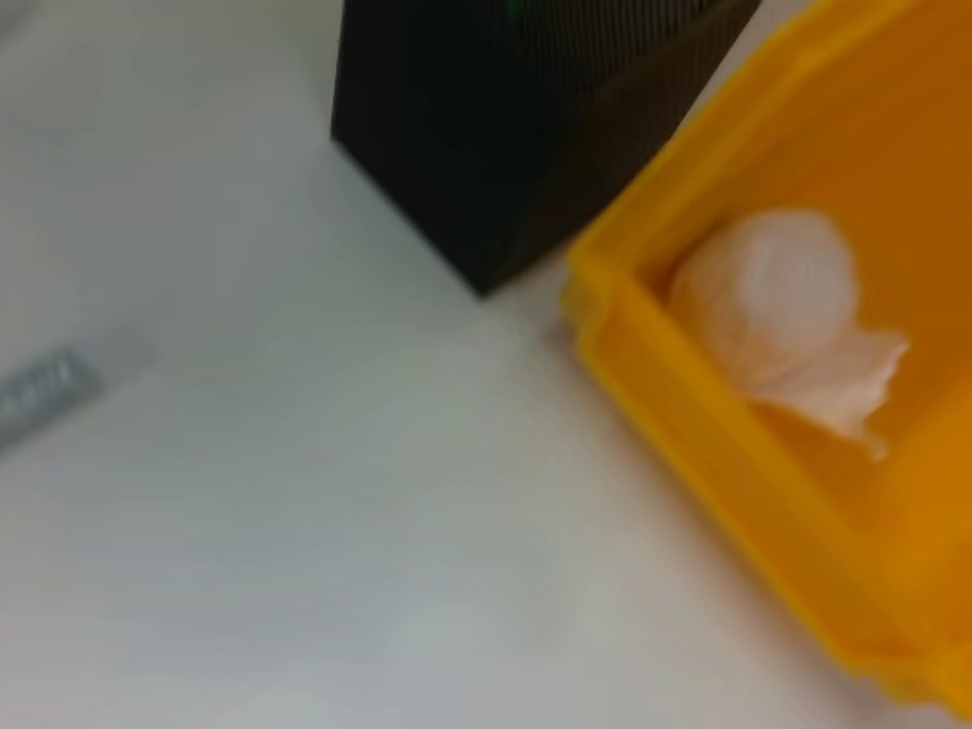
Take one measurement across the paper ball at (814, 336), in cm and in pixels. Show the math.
Real span ≈ 6.4 cm
Edges: (718, 231), (878, 407)
Apparent span = √((878 − 718)² + (407 − 231)²) = 238 px
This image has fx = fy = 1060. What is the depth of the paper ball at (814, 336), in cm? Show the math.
Depth = focal length × real span ÷ apparent span = 1060 × 6.4 ÷ 238 = 28.5 cm
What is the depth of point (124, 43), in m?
0.317
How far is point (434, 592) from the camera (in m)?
0.282
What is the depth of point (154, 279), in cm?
29.7
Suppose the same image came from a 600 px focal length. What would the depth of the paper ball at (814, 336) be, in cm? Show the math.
Depth = focal length × real span ÷ apparent span = 600 × 6.4 ÷ 238 = 16.1 cm
